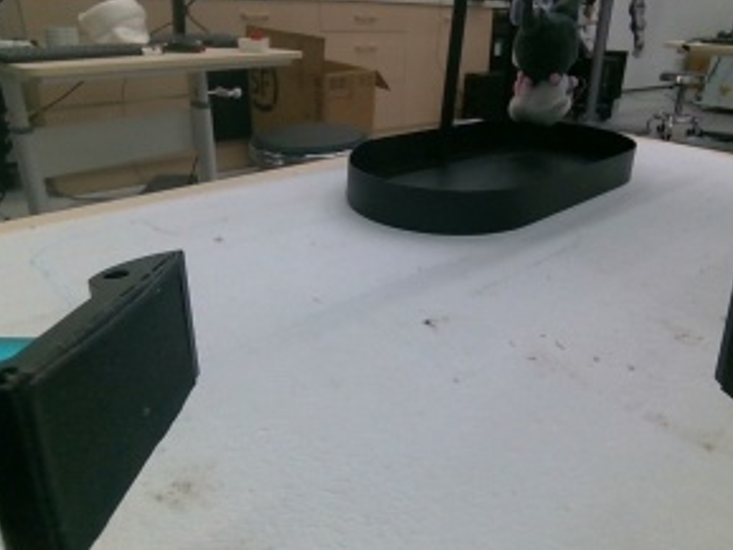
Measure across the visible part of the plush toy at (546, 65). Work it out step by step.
Real size ≈ 10.1 cm
Edge pixels: (546, 8), (546, 122)
Size in the image = 122 - 8 = 114 px
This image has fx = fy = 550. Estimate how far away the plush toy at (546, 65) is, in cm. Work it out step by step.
Distance from the camera = focal length * real size / size in the image = 550 * 10.1 / 114 = 48.7 cm
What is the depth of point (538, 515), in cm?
16.2
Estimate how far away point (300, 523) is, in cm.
15.7
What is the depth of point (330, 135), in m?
1.444
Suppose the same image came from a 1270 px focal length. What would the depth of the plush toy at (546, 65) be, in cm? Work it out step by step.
Distance from the camera = focal length * real size / size in the image = 1270 * 10.1 / 114 = 112.5 cm
